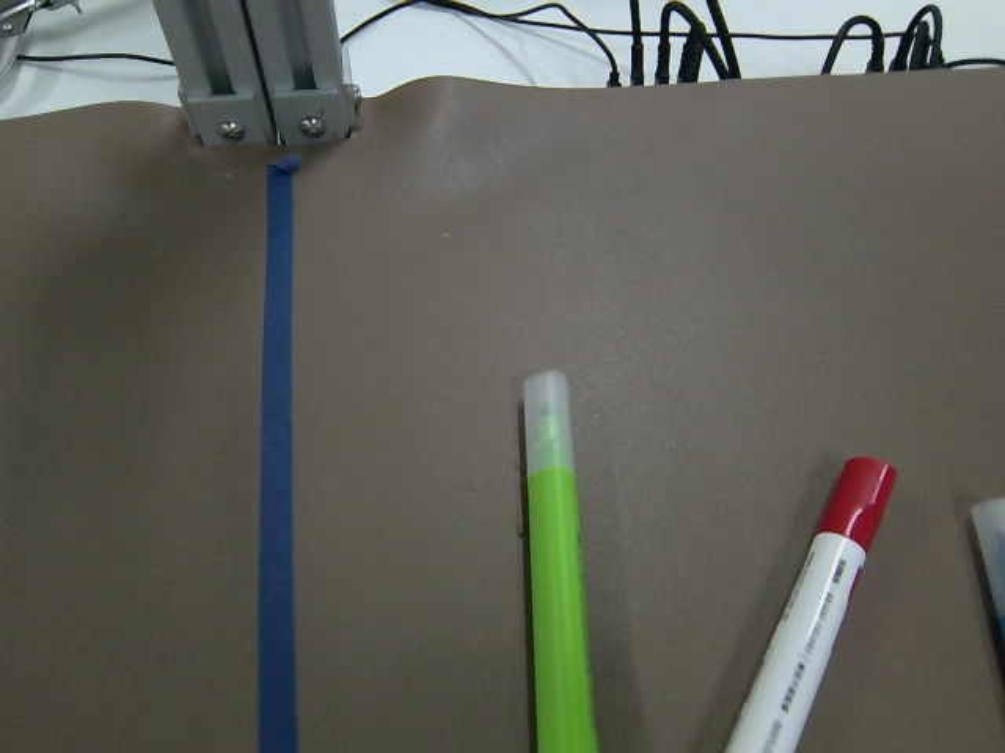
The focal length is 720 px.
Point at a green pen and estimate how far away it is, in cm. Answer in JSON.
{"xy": [562, 697], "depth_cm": 18.9}
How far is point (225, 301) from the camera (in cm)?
26.7
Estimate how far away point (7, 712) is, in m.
0.19
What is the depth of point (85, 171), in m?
0.30
